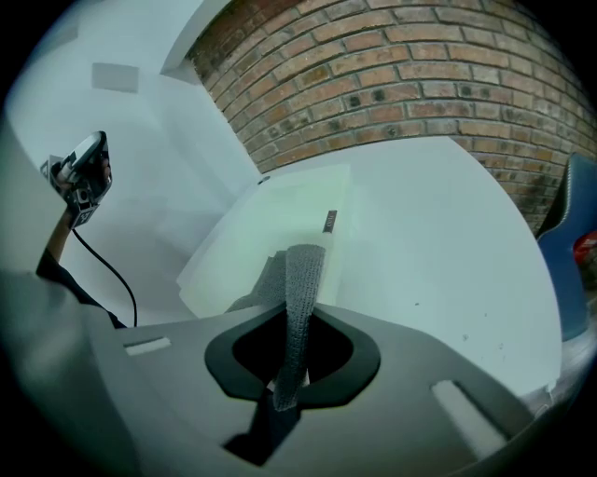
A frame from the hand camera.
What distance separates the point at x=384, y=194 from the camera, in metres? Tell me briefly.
In camera coordinates, the point at x=384, y=194 has a depth of 0.245 metres.

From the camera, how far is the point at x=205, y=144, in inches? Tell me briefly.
In camera coordinates, the point at x=205, y=144 has a depth of 17.8 inches.

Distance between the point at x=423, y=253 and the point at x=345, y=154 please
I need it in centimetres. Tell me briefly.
Taking depth into account, the point at x=423, y=253 and the point at x=345, y=154 are 41.6 centimetres apart.

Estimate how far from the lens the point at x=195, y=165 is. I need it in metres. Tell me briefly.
Looking through the camera, the point at x=195, y=165 is about 0.438 metres away.

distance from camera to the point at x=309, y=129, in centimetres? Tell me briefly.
The point at x=309, y=129 lies at roughly 44.4 centimetres from the camera.

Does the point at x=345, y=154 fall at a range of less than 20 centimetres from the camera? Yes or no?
no

